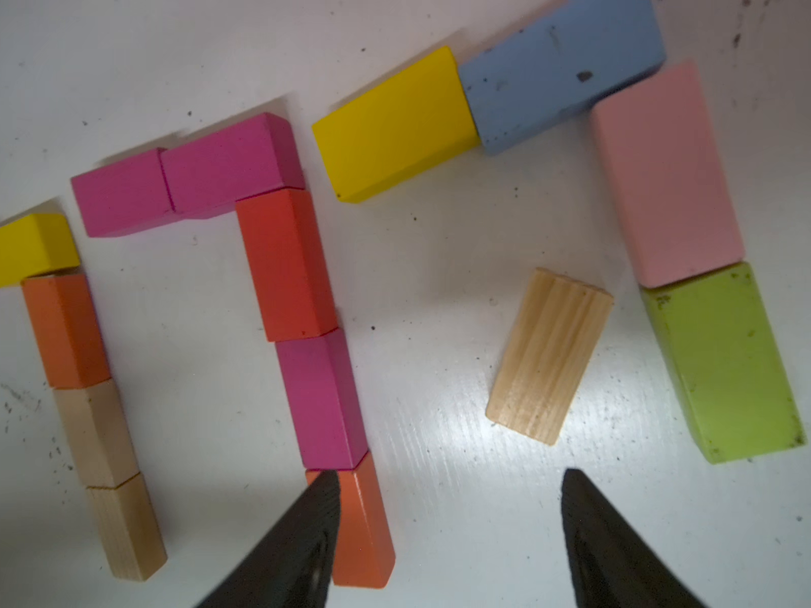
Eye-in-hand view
1. Checking alignment with the magenta bar: does the arm go left or right? Format: JSON
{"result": "left"}
2. Wrist camera view: which way, up or down, to aim the gripper at the magenta bar? Format: JSON
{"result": "up"}
3. What side-to-side motion aligns the claw with the loose wooden block (cm)? Format: JSON Use signs: + is left.
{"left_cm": -4.0}
